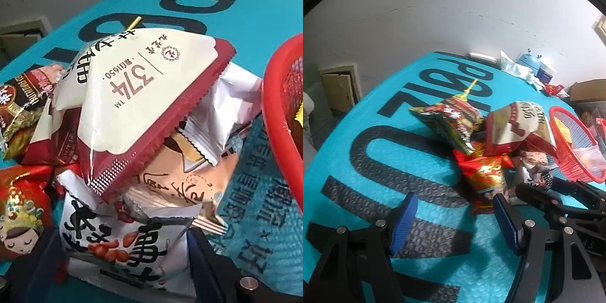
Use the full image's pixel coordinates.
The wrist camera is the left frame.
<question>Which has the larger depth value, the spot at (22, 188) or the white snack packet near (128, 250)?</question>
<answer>The spot at (22, 188)</answer>
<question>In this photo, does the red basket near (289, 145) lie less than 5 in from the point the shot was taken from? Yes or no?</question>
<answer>Yes</answer>
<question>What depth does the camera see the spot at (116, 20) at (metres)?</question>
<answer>0.317 m</answer>
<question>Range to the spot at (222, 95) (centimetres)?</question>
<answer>12.1 cm</answer>
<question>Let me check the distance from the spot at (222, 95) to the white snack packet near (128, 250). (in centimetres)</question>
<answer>8.3 cm</answer>
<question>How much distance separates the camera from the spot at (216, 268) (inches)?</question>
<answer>3.2 in</answer>
